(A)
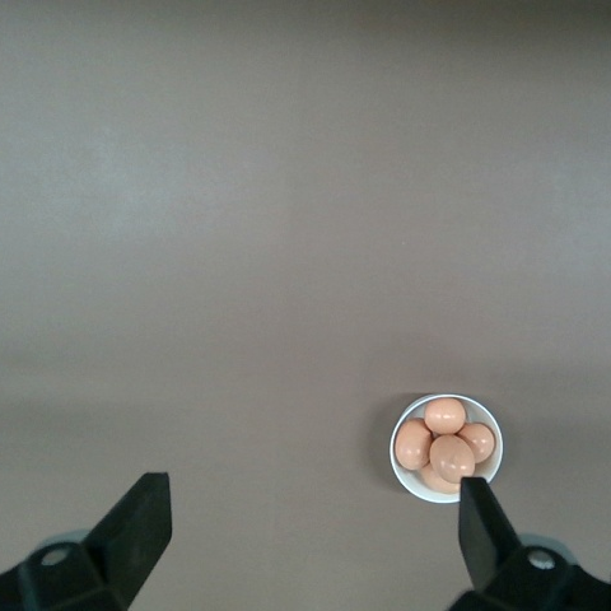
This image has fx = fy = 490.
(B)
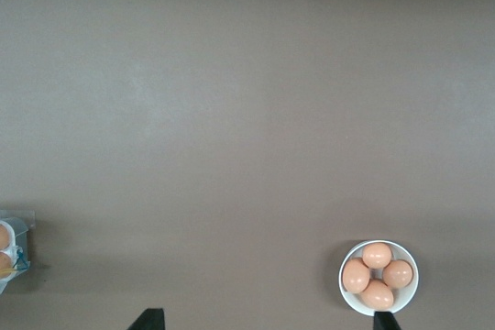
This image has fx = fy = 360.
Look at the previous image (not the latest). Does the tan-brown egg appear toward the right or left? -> right
